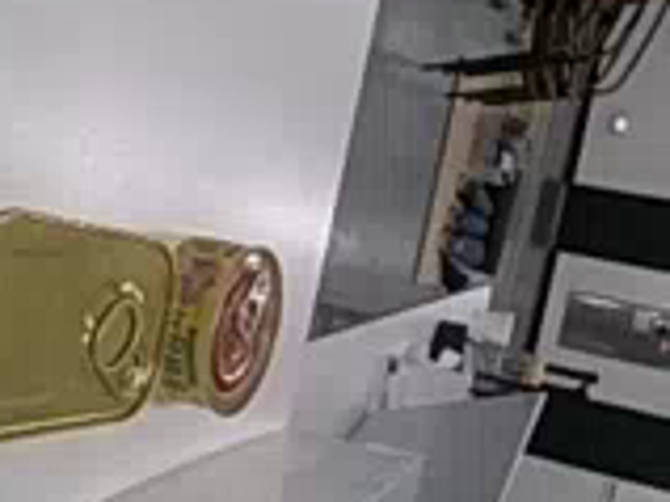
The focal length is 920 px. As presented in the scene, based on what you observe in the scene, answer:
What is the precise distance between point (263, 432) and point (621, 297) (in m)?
8.677

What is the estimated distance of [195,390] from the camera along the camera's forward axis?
0.377 metres

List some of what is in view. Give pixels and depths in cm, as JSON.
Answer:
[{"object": "can", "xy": [56, 326], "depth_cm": 25.9}]

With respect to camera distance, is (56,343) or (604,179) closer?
(56,343)

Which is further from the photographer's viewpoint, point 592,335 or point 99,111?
point 592,335

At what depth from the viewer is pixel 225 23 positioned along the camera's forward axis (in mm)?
431

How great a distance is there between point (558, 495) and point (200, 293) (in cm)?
926.1

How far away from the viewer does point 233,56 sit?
0.446 metres

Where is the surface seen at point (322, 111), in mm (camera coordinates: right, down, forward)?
(-9, -85, 570)

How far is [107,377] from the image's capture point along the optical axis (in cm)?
29.4

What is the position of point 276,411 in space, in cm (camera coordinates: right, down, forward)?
(-3.8, 10.2, 57.2)

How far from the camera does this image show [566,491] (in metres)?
8.995

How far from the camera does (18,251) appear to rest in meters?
0.236

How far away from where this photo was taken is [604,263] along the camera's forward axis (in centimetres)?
882.0

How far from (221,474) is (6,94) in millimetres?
230

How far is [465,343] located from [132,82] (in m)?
1.473

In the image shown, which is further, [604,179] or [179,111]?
[604,179]

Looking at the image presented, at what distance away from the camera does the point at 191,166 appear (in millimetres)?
424
